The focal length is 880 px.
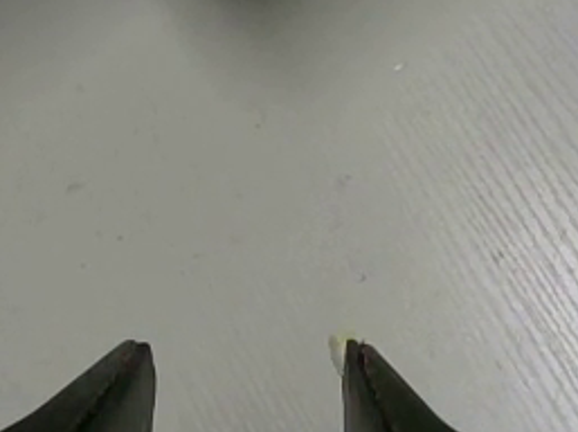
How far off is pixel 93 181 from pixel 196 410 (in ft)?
0.377

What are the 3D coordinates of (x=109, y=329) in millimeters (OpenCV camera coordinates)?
(-76, 48, 371)

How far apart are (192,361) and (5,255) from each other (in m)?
0.104

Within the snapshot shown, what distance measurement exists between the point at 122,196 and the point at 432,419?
0.296 m

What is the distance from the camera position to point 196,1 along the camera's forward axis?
1.335 ft

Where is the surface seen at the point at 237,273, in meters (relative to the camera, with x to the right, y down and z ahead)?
(-0.021, 0.024, 0.363)

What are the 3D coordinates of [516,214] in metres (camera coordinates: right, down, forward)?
(0.087, 0.000, 0.340)

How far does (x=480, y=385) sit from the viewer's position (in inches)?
12.78

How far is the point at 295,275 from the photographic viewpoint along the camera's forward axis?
356 millimetres

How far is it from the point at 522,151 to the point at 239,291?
0.126m

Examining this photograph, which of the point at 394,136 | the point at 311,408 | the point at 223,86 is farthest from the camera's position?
the point at 223,86

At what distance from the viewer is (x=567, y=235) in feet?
1.091

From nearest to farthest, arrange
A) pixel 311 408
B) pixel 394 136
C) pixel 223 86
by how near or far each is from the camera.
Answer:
pixel 311 408, pixel 394 136, pixel 223 86

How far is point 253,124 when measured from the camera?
38.1cm

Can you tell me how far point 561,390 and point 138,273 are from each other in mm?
177

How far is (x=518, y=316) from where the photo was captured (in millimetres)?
329

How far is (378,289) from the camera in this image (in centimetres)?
34.6

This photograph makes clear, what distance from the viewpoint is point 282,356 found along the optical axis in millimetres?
348

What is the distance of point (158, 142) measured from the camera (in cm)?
39.1

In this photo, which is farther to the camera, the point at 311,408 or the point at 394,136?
the point at 394,136

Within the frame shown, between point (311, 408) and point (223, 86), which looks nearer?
point (311, 408)

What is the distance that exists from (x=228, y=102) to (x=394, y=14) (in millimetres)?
80
